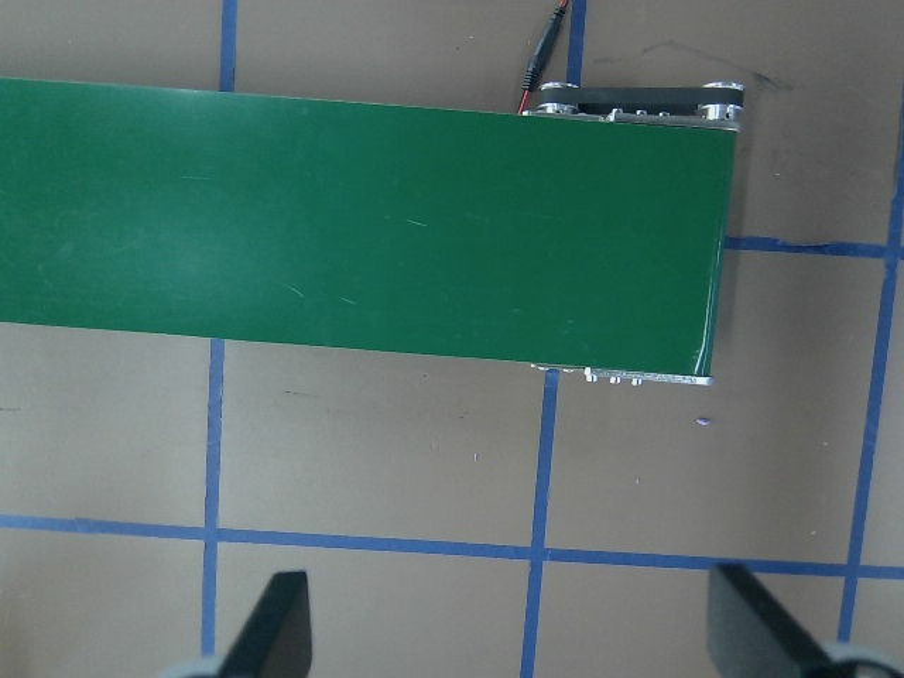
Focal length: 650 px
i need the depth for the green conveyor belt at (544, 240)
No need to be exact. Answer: 39 cm
